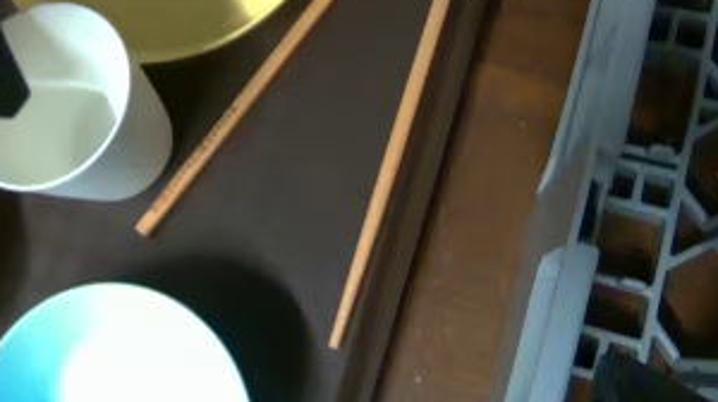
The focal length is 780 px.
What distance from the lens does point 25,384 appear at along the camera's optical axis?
31.5cm

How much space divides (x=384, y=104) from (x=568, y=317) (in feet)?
0.480

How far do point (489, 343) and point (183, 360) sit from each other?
0.124 m

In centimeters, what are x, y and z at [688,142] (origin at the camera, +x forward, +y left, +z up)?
(32.8, -12.5, 2.4)

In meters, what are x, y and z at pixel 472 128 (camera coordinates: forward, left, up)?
(0.348, -0.047, 0.032)

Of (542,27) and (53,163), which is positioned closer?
(53,163)

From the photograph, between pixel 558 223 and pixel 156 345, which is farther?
pixel 156 345

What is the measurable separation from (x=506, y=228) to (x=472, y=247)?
16 millimetres

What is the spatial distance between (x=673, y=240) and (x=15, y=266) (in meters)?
0.285

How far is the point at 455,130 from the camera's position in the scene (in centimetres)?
34.9

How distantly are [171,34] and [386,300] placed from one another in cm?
16.2

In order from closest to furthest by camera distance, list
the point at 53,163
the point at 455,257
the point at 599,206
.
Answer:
the point at 599,206 → the point at 53,163 → the point at 455,257

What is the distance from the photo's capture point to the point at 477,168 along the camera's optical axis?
1.129 ft

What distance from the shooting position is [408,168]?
344 millimetres

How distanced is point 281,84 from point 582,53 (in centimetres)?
12.9

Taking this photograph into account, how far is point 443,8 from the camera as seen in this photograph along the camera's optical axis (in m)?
0.355

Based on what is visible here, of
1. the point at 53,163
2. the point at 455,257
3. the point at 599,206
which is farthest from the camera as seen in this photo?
the point at 455,257

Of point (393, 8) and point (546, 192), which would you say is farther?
point (393, 8)

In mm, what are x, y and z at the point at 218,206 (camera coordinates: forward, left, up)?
(351, 64, -3)

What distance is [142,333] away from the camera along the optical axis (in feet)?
1.052

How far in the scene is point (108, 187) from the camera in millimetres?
316

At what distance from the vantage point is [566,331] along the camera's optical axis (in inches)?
9.31

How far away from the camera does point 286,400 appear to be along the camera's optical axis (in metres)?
0.332
